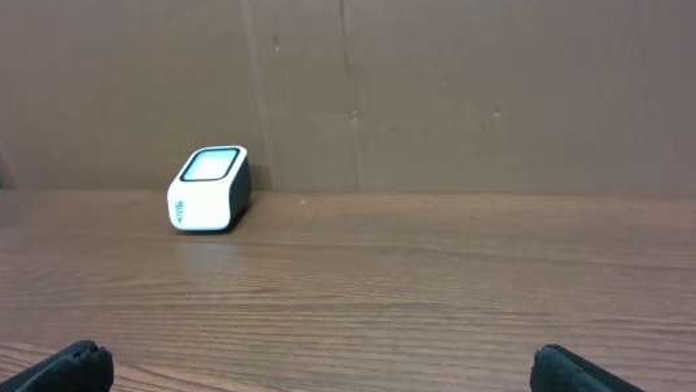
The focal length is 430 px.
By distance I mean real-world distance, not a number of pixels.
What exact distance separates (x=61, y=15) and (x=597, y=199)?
85.6 cm

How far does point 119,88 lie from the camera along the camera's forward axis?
707 mm

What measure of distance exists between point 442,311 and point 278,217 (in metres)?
0.293

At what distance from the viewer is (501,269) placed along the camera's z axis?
44.1 cm

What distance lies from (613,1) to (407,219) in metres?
0.334

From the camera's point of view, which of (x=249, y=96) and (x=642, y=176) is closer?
(x=642, y=176)

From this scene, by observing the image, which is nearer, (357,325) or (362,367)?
(362,367)

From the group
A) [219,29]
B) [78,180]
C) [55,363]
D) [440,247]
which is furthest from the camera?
[78,180]

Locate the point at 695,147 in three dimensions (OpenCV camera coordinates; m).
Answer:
(0.410, -0.056, 0.521)

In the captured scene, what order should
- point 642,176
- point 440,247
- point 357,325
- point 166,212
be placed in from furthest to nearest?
point 166,212, point 642,176, point 440,247, point 357,325

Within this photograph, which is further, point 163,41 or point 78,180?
point 78,180

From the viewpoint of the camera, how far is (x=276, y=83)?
0.623 metres

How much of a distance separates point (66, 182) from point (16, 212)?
131 mm

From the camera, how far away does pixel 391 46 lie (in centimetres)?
56.3

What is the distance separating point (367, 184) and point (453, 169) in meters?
0.127

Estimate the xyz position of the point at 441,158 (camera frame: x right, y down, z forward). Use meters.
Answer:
(0.130, -0.052, 0.605)

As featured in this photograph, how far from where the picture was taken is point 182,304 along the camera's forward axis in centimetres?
43.2

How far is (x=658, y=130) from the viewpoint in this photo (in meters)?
0.524

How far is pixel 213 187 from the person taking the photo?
0.557 m

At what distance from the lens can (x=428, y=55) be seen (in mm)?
556

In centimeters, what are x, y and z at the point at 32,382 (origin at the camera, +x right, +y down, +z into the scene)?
(-5.3, 3.1, 6.8)

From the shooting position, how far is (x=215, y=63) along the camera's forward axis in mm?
637

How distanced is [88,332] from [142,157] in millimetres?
419
